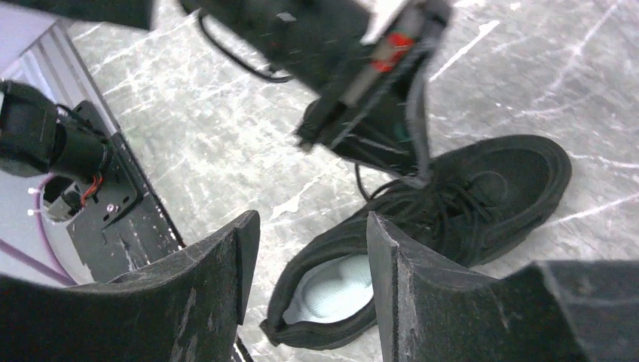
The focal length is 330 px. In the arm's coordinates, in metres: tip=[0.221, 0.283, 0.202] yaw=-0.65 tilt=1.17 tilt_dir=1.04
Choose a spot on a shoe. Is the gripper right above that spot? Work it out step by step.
Shoe: at (493, 192)
Going straight down, the gripper lands at: (353, 241)
Offset right in the picture ≈ 0.104 m
Offset up in the picture ≈ 0.036 m
Picture right, in the arm's axes = (cos(yaw), sin(yaw)) = (cos(-0.65), sin(-0.65)) = (0.796, -0.605)
Picture up, in the arm's axes = (-sin(yaw), cos(yaw)) = (0.605, 0.796)
Move = offset right · picture right + offset up · picture up = 0.104 · (0.796, -0.605) + 0.036 · (0.605, 0.796) = (0.105, -0.034) m
Target = tip + move = (0.221, 0.283) + (0.105, -0.034) = (0.326, 0.249) m
Distance to move = √(0.105² + (-0.034)²) = 0.110 m
Lined up (within 0.02 m)? 0.110 ≥ 0.02, so no
